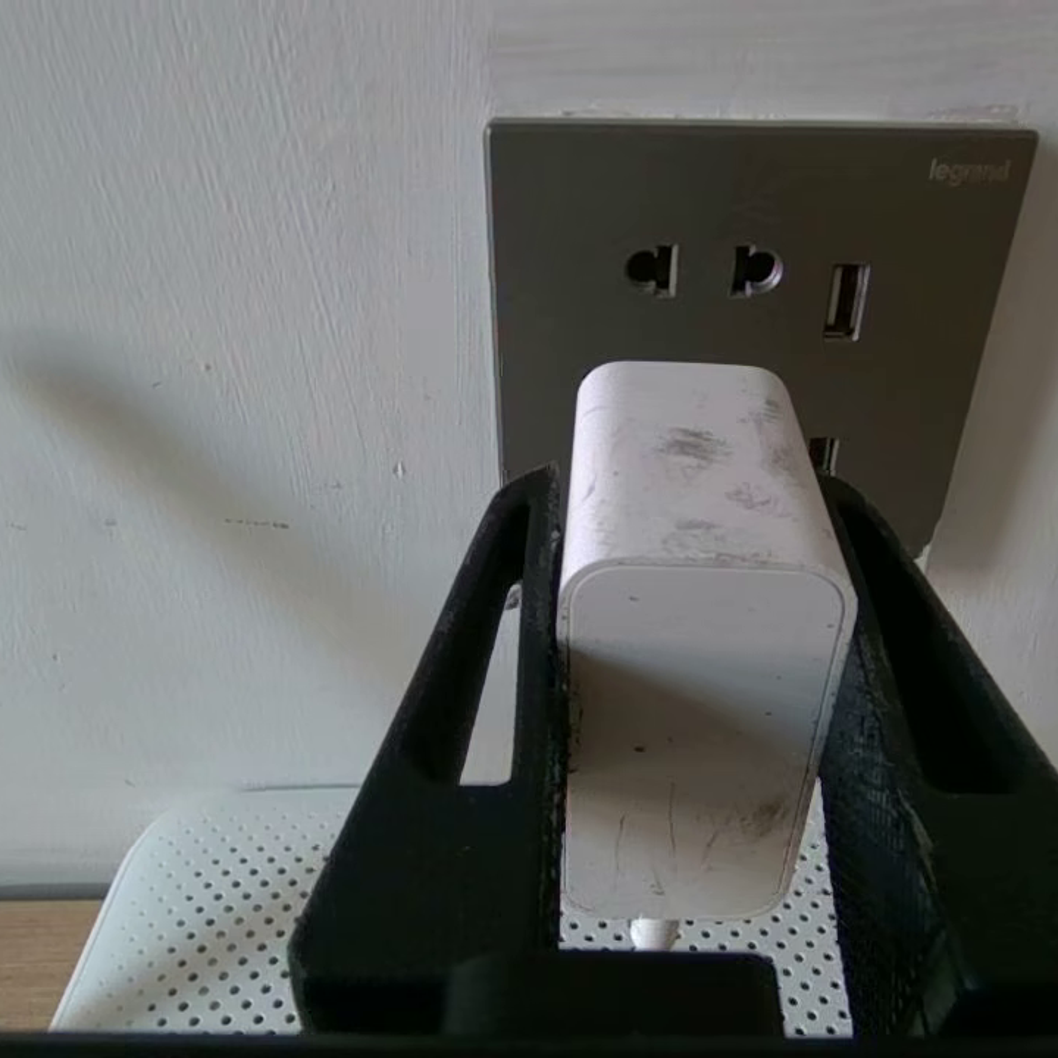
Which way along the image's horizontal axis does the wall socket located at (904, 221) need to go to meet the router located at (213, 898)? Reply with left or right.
left
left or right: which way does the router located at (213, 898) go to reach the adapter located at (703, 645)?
right
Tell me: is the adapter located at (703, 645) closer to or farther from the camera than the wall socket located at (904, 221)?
closer
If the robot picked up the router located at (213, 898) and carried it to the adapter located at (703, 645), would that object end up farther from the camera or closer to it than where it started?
closer
